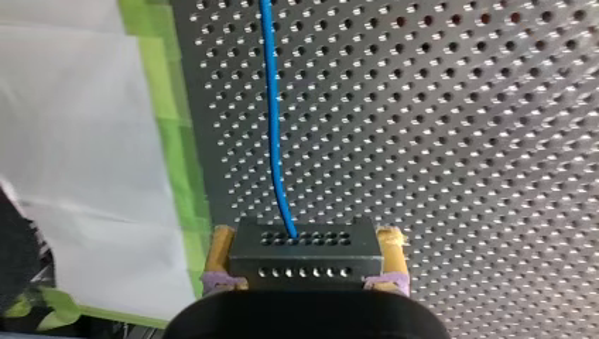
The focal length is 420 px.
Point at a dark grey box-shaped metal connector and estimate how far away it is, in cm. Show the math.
Pixel: (325, 260)
Opposite edges: (229, 253), (380, 253)
Size in the image = 380 - 229 = 151 px
Real size ≈ 4.1 cm
Depth = focal length * real size / size in the image = 420 * 4.1 / 151 = 11.4 cm
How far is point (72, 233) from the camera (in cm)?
61.9
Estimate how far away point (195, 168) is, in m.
0.463
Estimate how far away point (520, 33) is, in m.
0.310
